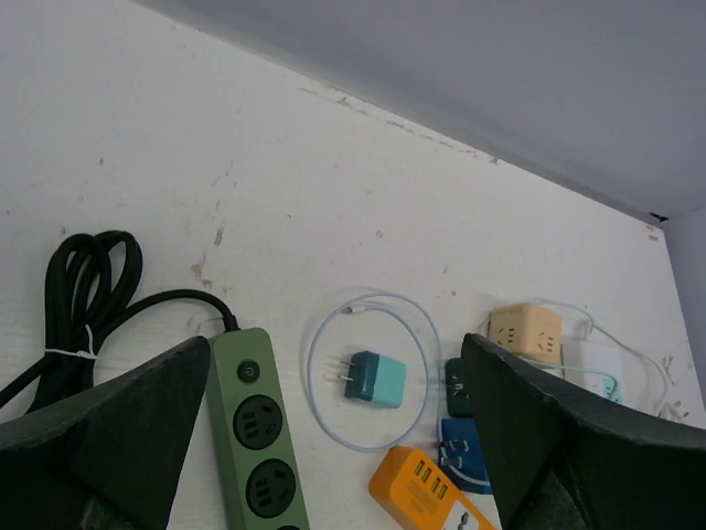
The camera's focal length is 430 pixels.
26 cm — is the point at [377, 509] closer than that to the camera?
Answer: no
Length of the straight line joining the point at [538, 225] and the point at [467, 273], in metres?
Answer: 0.170 m
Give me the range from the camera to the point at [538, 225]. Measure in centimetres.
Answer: 58.9 cm
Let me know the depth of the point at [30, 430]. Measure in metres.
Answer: 0.073 m
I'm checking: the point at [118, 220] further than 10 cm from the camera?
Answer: yes
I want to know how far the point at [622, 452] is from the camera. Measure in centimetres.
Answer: 6.1 cm
